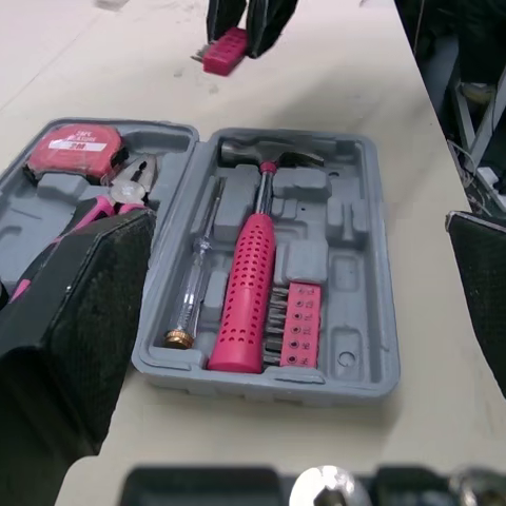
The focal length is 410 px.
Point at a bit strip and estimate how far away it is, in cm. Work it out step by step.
Position in the image: (298, 323)
Edges: (284, 323), (318, 327)
Size in the image = √((318 − 284)² + (327 − 323)²) = 34 px
Physical size ≈ 1.6 cm
Depth = focal length × physical size / size in the image = 410 × 1.6 / 34 = 19.3 cm
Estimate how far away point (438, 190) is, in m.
0.30
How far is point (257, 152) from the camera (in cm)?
29.8
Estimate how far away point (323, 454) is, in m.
0.17
